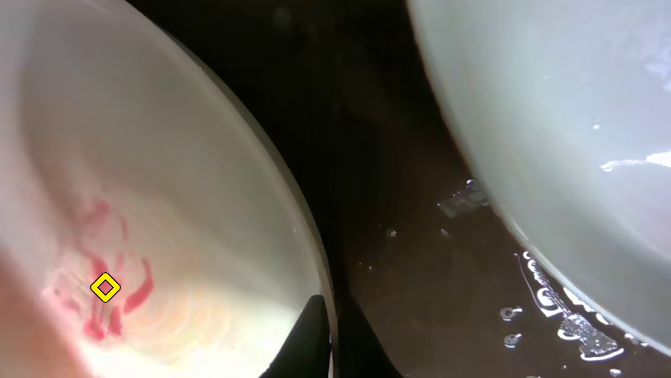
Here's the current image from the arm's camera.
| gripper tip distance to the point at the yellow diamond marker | 8.8 cm. |
